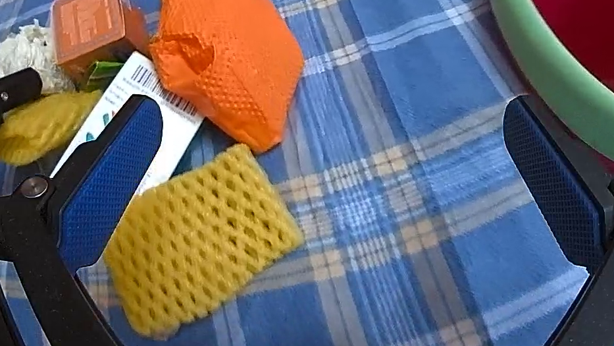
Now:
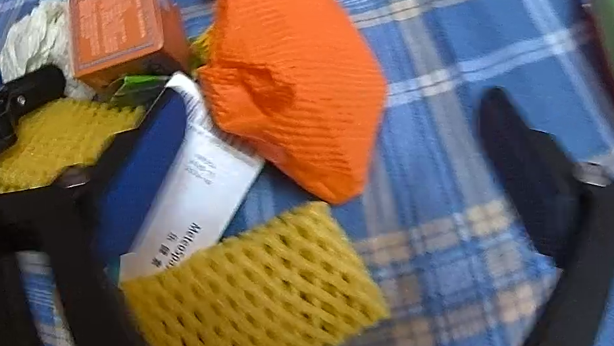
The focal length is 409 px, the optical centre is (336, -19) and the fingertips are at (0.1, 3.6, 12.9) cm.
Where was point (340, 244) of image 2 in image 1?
[258, 177]
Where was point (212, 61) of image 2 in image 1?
[158, 38]
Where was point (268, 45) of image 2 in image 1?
[200, 22]
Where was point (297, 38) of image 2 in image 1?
[225, 17]
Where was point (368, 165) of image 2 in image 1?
[286, 120]
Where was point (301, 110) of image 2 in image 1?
[225, 72]
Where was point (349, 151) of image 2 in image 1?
[267, 105]
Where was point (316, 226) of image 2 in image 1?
[238, 162]
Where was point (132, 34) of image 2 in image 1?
[102, 27]
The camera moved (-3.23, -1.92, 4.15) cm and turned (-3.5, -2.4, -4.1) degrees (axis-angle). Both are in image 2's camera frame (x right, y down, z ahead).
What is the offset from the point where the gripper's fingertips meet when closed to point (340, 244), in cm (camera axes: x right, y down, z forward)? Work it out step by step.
Same point in image 1: (258, 177)
Lens distortion: too large to triangulate
Depth by eye ≈ 11.4 cm
Right of the camera ≈ 0.1 cm
Down from the camera ≈ 8.7 cm
From the fingertips = (right, down, depth) - fingertips = (0.1, 8.7, 11.4) - (0.1, 3.6, 12.9) = (0.0, 5.1, -1.5) cm
Between the fingers? no
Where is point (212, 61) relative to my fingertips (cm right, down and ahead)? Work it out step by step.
Same point in image 1: (158, 38)
Lens distortion: large, but it has little effect on this depth
Corrected for the turn = (158, 38) rotated by (3.5, 2.4, 4.1) degrees = (176, 0)
Shift in y = 0 - 61 = -61 px
Pixels from centre = 0 - (-19) = 19 px
Depth = (focal length * move down - pixels from centre * move ahead) / shift = (409 * (-1.92) - 19 * 4.15) / (-61) = (-785.28 - 78.85) / (-61) = -864.13 / (-61) = 14.2 cm
Right of the camera ≈ -4.5 cm
Down from the camera ≈ 2.9 cm
From the fingertips = (right, down, depth) - fingertips = (-4.5, 2.9, 14.2) - (0.1, 3.6, 12.9) = (-4.6, -0.7, 1.3) cm
Between the fingers? maybe
